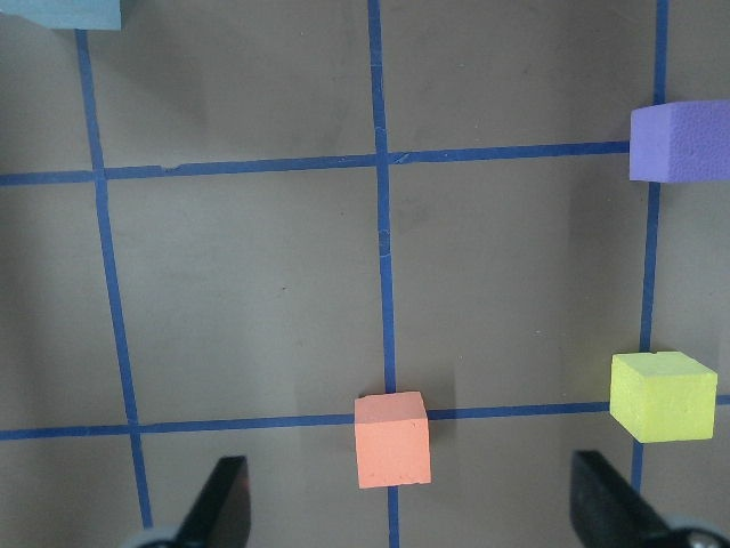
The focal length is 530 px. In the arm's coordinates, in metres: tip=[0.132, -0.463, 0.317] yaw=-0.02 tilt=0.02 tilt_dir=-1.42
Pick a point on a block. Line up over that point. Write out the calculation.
Block: at (391, 422)
Going straight down, the gripper lands at: (380, 293)
Error right in the image ≈ 0.006 m
Error up in the image ≈ -0.099 m
Image right, in the arm's axes = (cos(yaw), sin(yaw)) = (cos(-0.02), sin(-0.02)) = (1.000, -0.020)
Image up, in the arm's axes = (-sin(yaw), cos(yaw)) = (0.020, 1.000)
Move = error right × image right + error up × image up = 0.006 × (1.000, -0.020) + (-0.099) × (0.020, 1.000) = (0.004, -0.099) m
Target = tip + move = (0.132, -0.463) + (0.004, -0.099) = (0.136, -0.562) m
Length of the move = √(0.004² + (-0.099)²) = 0.099 m
Lined up already (within 0.02 m)? 0.099 ≥ 0.02, so no
